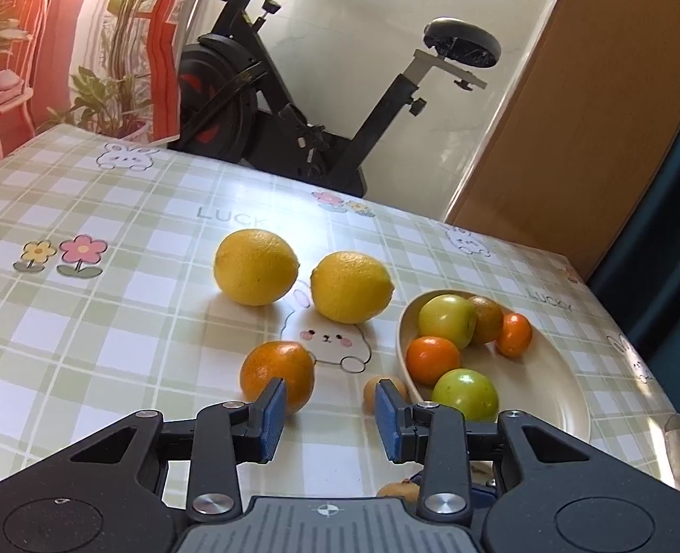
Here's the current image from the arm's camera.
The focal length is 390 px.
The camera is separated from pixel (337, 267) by 10.9 in.
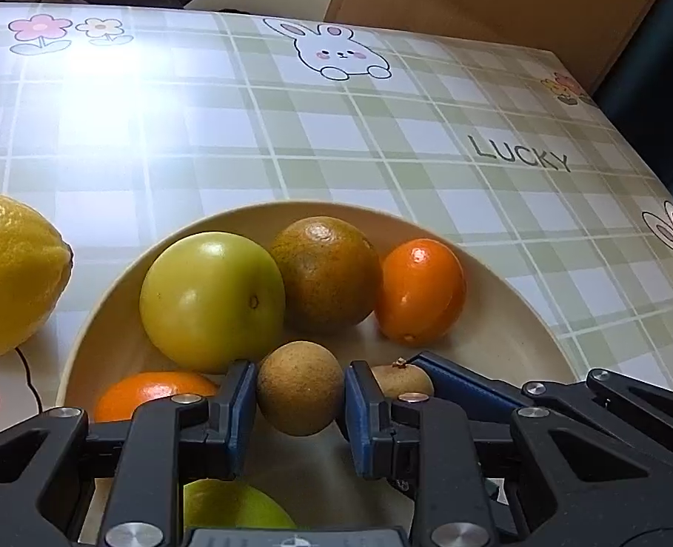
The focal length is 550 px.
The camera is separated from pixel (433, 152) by 12.4 in.
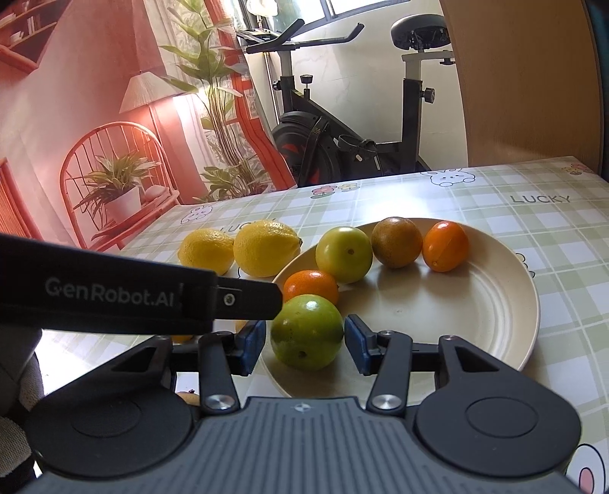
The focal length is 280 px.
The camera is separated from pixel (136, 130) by 30.1 in.
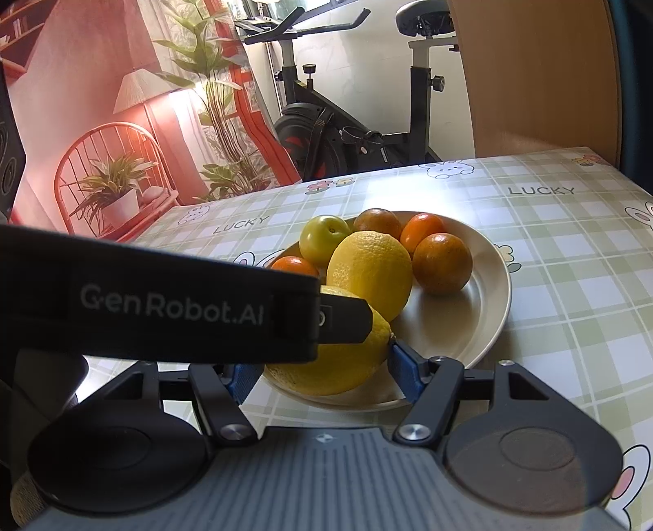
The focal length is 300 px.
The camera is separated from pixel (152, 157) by 33.0 in.
